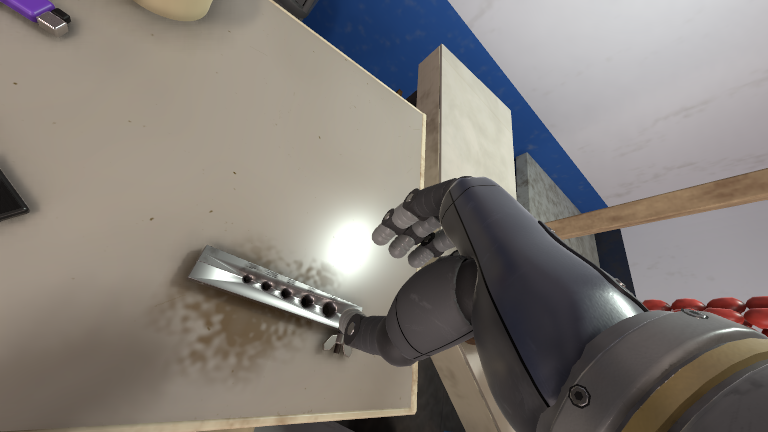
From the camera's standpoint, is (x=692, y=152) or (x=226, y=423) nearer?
(x=226, y=423)

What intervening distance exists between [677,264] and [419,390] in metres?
1.910

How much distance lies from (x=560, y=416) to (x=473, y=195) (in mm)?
79

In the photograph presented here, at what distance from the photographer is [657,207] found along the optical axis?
37.6 centimetres

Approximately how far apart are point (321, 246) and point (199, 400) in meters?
0.183

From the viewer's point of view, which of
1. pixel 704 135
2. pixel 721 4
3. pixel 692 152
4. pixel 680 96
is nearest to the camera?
pixel 721 4

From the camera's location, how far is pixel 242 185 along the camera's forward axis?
31.6 cm

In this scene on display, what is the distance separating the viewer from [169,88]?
11.65 inches

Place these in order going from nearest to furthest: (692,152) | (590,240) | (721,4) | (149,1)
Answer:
(149,1), (721,4), (692,152), (590,240)

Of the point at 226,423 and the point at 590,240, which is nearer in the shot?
the point at 226,423

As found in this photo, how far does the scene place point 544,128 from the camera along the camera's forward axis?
1.735 meters

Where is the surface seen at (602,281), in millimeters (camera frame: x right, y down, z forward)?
(56, 17, 73)

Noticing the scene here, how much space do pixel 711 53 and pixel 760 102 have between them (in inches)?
16.73

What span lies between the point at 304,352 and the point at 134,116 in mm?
287

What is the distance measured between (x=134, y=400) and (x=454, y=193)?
0.935ft

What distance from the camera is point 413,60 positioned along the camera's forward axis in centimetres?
155.4

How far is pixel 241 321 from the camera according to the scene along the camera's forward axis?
0.279 m

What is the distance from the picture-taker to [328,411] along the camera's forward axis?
1.010ft

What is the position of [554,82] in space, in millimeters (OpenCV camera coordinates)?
(891, -698, 1492)

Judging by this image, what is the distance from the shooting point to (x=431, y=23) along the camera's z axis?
4.531 feet

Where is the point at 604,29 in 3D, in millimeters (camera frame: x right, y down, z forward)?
(969, -820, 1254)

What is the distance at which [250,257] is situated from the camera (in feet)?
0.985
